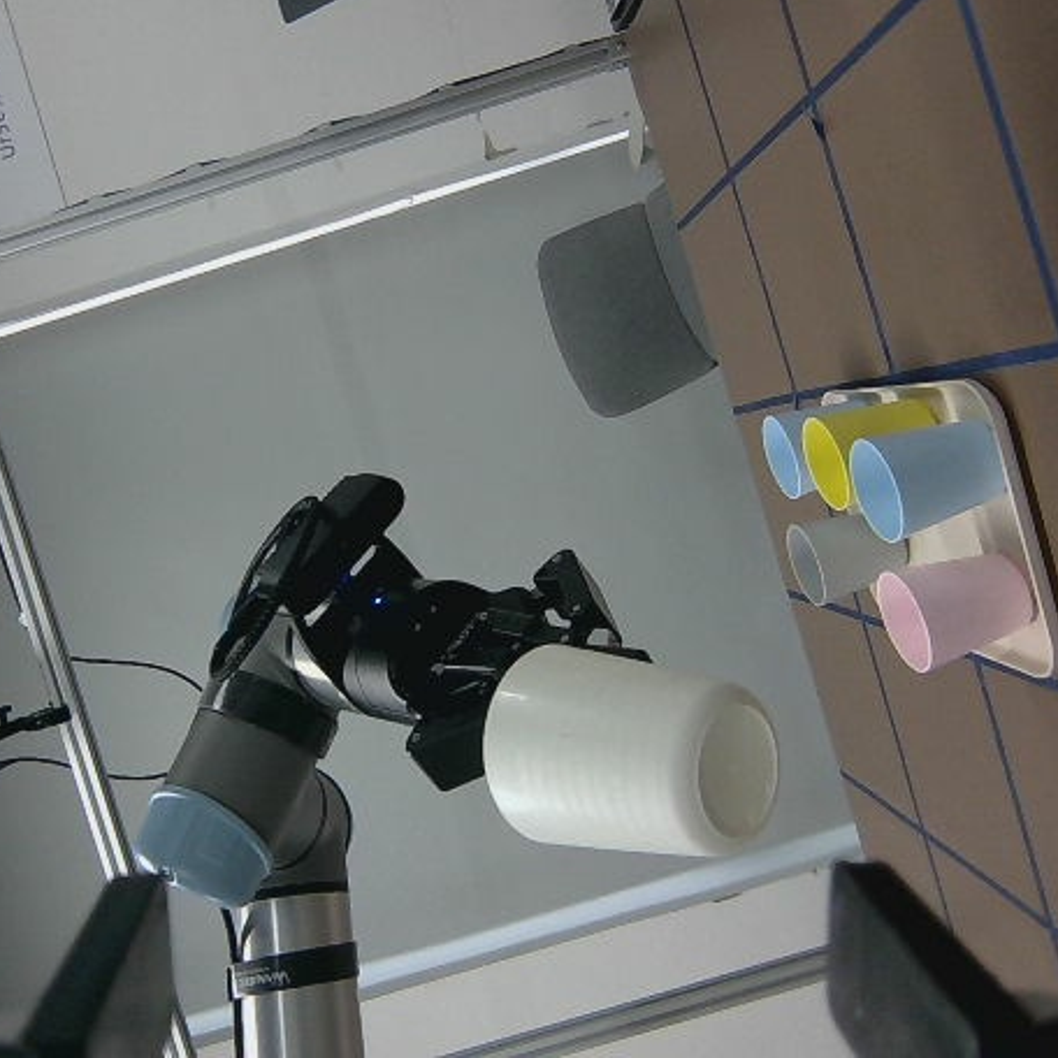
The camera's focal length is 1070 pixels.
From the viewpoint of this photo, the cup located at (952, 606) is 751 millimetres away.
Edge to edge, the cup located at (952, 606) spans 63 millimetres.
